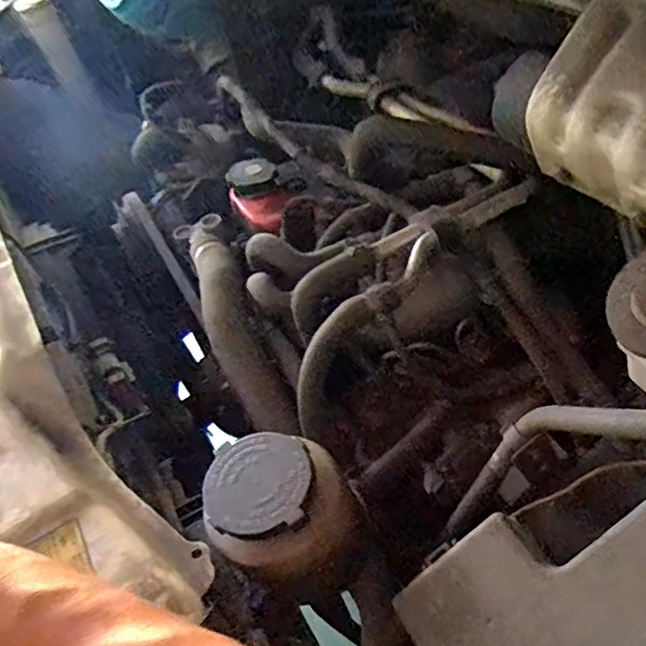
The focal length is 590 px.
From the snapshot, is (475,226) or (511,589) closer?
(511,589)

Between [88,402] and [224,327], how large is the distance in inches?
5.97

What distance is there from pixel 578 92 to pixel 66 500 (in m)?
0.409

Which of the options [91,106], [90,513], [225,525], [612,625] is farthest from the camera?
[91,106]

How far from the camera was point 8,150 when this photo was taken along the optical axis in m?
0.984

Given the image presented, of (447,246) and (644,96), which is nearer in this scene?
(644,96)

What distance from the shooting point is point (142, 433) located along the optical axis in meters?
0.573

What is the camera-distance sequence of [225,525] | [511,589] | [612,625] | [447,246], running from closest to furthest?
[612,625] < [511,589] < [225,525] < [447,246]

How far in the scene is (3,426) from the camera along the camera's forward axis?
0.459 metres

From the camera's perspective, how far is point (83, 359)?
24.24 inches

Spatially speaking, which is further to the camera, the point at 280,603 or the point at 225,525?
the point at 280,603

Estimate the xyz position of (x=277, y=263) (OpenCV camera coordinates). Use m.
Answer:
(-0.041, -0.055, 0.628)

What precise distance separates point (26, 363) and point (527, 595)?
408mm

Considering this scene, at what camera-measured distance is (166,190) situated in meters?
0.834

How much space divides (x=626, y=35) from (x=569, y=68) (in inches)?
1.26

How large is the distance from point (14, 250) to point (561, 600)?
60.0cm

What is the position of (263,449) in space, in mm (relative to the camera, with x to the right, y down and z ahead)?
(-35, 79, 363)

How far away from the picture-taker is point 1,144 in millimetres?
979

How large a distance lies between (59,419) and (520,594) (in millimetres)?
369

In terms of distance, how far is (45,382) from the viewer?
49.4 centimetres

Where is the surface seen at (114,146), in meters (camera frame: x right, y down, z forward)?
(-0.308, -0.257, 1.022)

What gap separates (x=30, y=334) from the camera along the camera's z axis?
20.16 inches

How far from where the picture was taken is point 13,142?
99.1 cm
